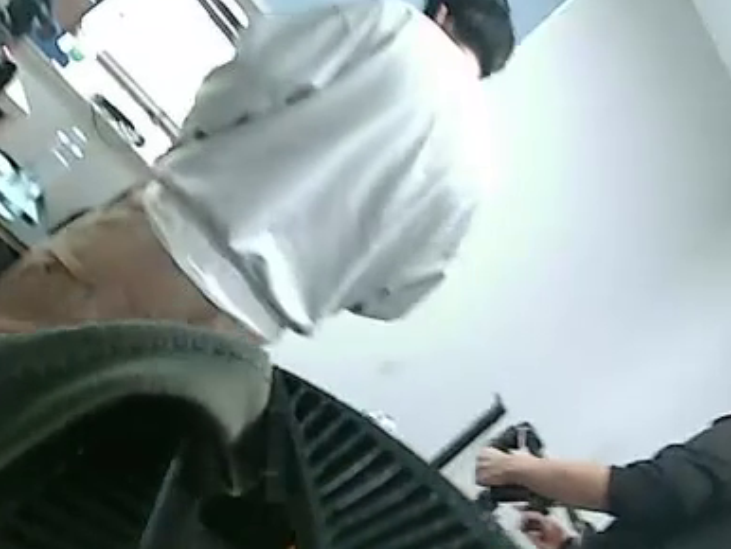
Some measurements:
The z-distance from the camera to the point at (601,173) is 3.14 metres.
The real-world distance between the point at (180,67) and the point at (464,301) is approximately 1.30 metres.
The point at (463,402) has a depth from the camera of 3.20 metres.
The point at (464,301) is at a depth of 3.14 metres.
